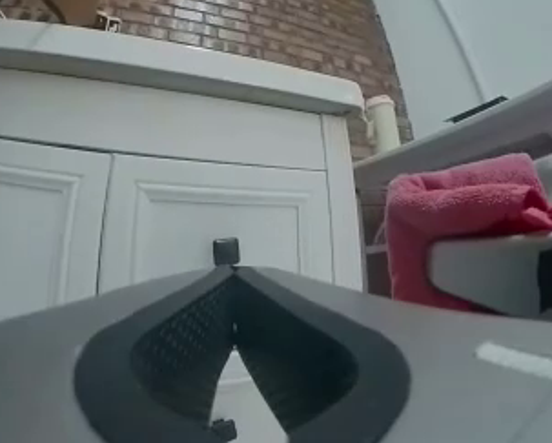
Weighing the cabinet at column 128, row 205 against the cloth at column 461, row 212 for camera distance, the nearer is the cloth.
The z-distance from the camera to the spot at column 106, row 265 is 0.28 meters.
In this image, the depth of the spot at column 357, row 283 is roughly 0.42 meters.
Measured from the camera, the farther of the spot at column 179, row 141 and the spot at column 480, row 144 is the spot at column 480, row 144.
Depth comparison of the spot at column 348, row 17 and the spot at column 22, row 247: the farther is the spot at column 348, row 17.
A straight line from the cloth at column 461, row 212 to the cabinet at column 128, row 205 would be 0.30 meters long.
